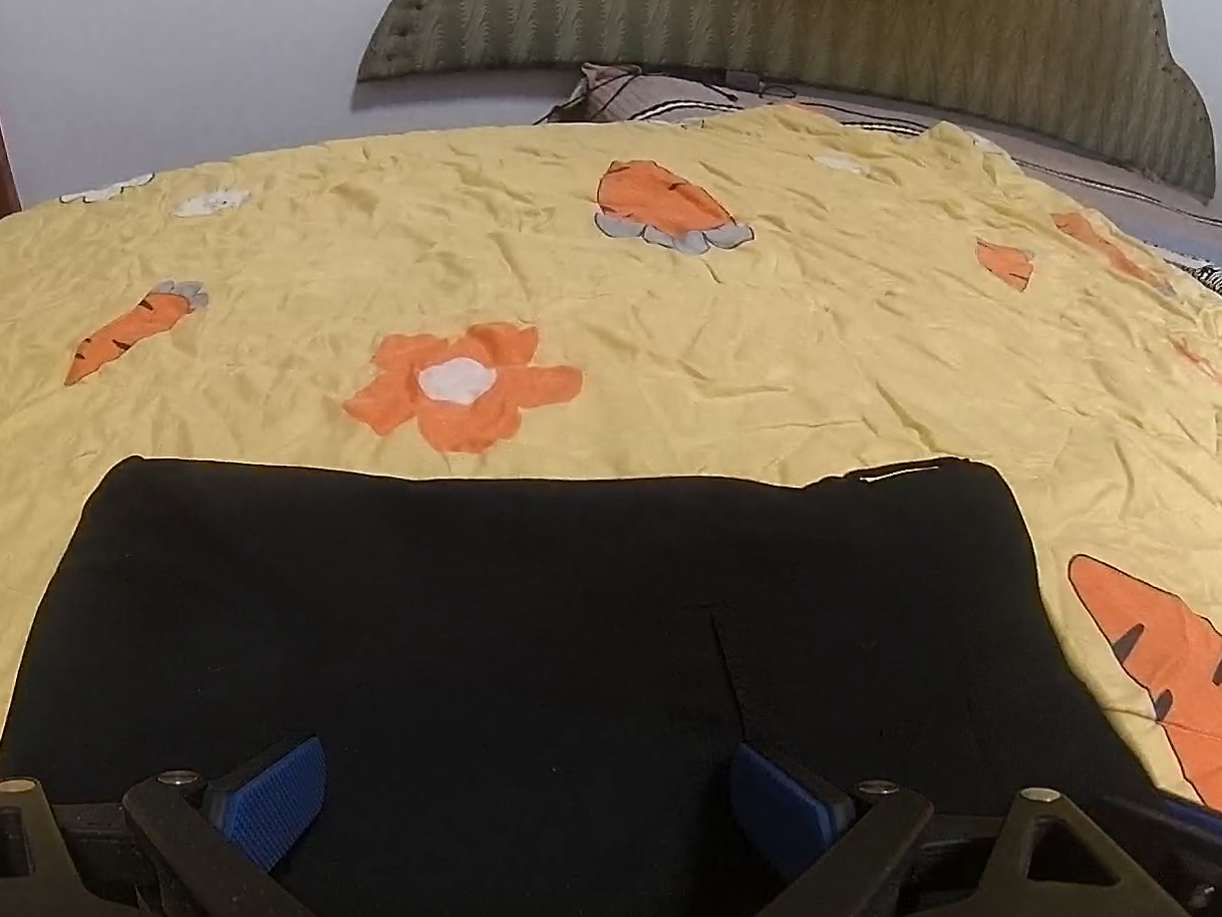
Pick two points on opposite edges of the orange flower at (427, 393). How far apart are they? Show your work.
Actual size ≈ 9.9 cm
Edges: (343, 404), (581, 375)
Size in the image = sqrt((581 - 343)^2 + (404 - 375)^2) = 240 px
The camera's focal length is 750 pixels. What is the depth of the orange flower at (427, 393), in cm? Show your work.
Distance from the camera = focal length * actual size / size in the image = 750 * 9.9 / 240 = 30.9 cm
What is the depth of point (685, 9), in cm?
102.0
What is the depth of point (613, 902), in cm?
13.5
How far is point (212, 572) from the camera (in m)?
0.193
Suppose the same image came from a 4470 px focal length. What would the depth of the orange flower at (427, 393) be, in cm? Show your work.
Distance from the camera = focal length * actual size / size in the image = 4470 * 9.9 / 240 = 184.4 cm
